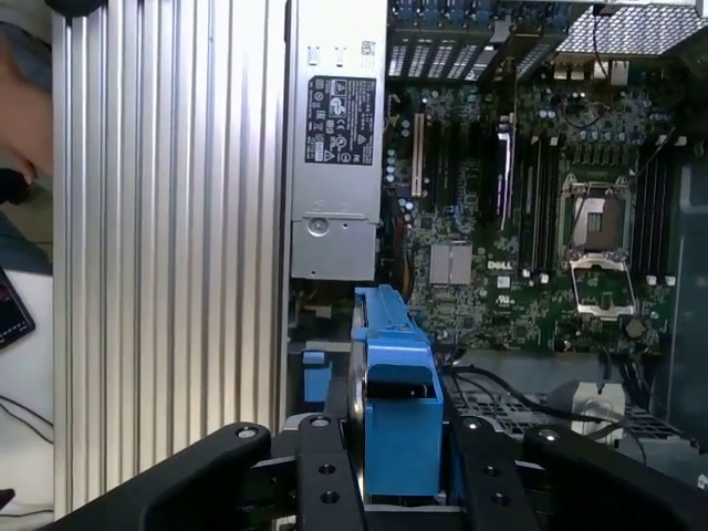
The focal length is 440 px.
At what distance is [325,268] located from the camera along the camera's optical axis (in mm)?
332

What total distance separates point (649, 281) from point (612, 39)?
24.4cm

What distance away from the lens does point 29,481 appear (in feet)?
2.072

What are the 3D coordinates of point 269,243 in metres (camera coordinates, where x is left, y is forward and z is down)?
(0.097, 0.497, -0.030)

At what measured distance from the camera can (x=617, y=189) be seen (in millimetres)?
466

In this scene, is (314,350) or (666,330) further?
(666,330)

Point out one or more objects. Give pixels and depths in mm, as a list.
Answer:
- blue carrier (394, 409): 119 mm

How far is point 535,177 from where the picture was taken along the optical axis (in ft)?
1.524

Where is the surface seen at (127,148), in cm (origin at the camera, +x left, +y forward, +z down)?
(25.6, 49.0, -13.8)

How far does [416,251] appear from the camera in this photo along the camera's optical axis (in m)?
0.476

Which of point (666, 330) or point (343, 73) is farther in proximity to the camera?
point (666, 330)

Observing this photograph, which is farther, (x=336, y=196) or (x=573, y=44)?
(x=573, y=44)

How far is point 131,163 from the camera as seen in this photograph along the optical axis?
1.609ft

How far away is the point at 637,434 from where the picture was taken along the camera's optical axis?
41.8 cm

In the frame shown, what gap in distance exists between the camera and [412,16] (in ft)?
1.117

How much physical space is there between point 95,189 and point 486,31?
0.437 meters

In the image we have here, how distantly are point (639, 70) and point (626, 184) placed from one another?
0.118 m

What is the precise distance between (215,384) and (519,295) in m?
0.361
